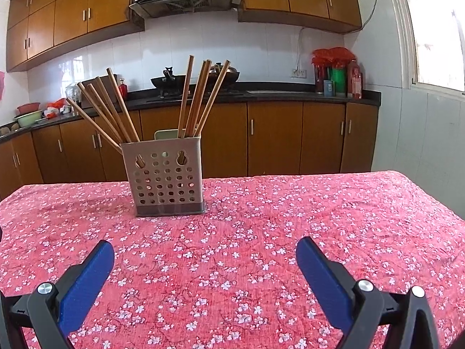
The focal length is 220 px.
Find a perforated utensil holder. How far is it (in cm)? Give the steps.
Pixel: (165, 176)
Endpoints: (128, 180), (201, 175)
Apparent size = sqrt((201 - 128)**2 + (180 - 175)**2) = 73 px
Real size ~ 12.6 cm
Distance = focal length * real size / apparent size = 220 * 12.6 / 73 = 38.0 cm
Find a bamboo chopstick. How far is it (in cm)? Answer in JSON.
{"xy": [215, 89], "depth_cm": 29.5}
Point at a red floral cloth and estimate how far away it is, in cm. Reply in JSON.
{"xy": [206, 311], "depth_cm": 20.6}
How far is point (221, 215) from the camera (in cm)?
38.3
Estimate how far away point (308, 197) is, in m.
0.415
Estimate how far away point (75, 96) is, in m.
1.844
